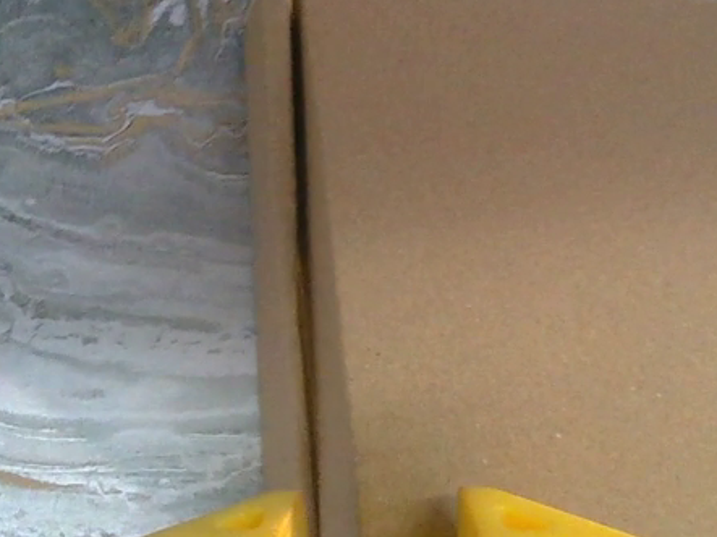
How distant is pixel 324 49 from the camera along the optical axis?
11.7cm

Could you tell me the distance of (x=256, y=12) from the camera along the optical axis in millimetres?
136

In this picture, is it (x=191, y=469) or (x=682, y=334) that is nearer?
(x=682, y=334)

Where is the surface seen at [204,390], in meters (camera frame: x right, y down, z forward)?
(-0.037, 0.029, 0.151)

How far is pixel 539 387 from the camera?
0.106 metres

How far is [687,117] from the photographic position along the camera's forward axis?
0.130m

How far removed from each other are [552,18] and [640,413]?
0.078 metres

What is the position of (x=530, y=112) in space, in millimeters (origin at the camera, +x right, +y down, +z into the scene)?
(32, -29, 120)

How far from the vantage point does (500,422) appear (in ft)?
0.336

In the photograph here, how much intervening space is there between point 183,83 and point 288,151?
0.039 m

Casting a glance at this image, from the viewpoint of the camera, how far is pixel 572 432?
0.346 feet

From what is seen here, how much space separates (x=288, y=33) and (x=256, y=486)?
10.6 centimetres

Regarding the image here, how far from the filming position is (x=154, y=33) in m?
0.142

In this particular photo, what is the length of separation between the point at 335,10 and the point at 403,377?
2.73 inches

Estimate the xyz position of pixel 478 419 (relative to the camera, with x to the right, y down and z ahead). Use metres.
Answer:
(0.019, 0.024, 0.101)

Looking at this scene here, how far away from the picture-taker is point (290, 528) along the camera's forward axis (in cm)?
7.8

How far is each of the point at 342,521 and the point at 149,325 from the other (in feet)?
0.234

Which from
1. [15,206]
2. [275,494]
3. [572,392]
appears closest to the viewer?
[275,494]

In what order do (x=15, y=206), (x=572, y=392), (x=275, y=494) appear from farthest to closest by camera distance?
(x=15, y=206)
(x=572, y=392)
(x=275, y=494)

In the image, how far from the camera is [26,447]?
140 mm

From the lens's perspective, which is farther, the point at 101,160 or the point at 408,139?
the point at 101,160

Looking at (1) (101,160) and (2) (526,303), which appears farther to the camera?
(1) (101,160)

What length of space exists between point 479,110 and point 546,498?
6.9 cm
